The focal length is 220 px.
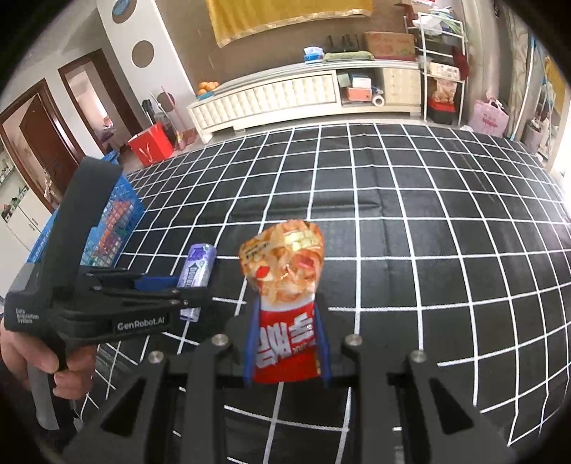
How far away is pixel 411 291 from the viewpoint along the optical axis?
5.93 inches

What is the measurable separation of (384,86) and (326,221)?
1.395 m

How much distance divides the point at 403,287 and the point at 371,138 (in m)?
0.244

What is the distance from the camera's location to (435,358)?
114 mm

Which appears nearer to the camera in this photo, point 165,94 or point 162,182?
point 162,182

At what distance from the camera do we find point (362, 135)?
305mm

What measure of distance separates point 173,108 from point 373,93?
1709 mm

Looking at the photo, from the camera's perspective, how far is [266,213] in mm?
243

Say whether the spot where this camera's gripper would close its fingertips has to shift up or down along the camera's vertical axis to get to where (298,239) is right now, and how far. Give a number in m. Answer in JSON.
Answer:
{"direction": "up", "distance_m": 0.038}

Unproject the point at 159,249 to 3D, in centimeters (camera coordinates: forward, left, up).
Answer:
(25.6, 16.9, -0.9)

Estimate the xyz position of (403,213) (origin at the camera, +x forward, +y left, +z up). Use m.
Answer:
(0.197, -0.118, 0.030)

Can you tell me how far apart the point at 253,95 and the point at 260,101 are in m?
0.064

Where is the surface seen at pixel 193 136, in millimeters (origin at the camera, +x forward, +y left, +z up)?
(1749, 871, 1002)

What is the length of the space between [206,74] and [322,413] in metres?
2.106

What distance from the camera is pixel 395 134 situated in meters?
0.290

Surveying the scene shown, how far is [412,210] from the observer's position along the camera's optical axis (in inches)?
7.74

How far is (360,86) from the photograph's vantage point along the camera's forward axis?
3.528ft

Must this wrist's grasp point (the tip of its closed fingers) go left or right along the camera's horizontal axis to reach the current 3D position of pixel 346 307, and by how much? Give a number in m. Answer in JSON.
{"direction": "right", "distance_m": 0.045}

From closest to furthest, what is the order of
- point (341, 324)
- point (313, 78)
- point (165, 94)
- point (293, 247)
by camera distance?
1. point (341, 324)
2. point (293, 247)
3. point (313, 78)
4. point (165, 94)

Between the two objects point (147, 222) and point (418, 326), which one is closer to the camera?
point (418, 326)

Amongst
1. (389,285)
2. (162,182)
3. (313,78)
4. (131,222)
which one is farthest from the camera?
(313,78)

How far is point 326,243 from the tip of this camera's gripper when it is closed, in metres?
0.086

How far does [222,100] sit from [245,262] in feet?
5.220

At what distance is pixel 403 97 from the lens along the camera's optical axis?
1.047m

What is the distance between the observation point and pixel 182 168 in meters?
0.394

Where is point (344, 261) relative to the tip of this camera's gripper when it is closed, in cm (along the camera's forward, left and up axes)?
(5.4, -4.9, 2.0)

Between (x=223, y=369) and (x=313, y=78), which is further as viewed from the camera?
(x=313, y=78)
